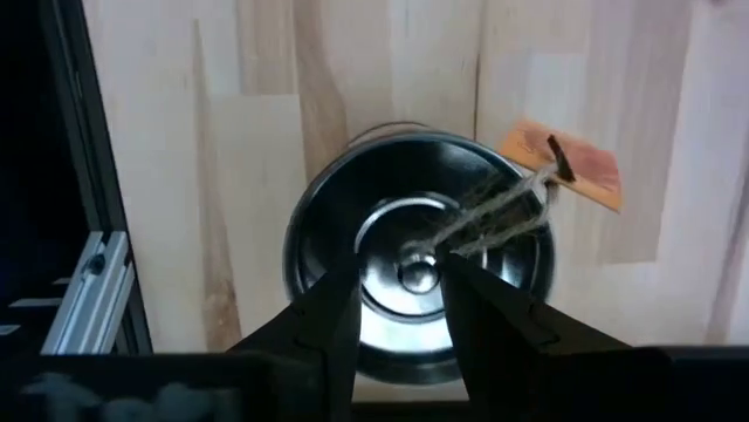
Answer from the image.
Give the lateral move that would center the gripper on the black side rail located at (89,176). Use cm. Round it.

left 15

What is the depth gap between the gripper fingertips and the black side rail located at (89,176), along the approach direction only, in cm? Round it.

8

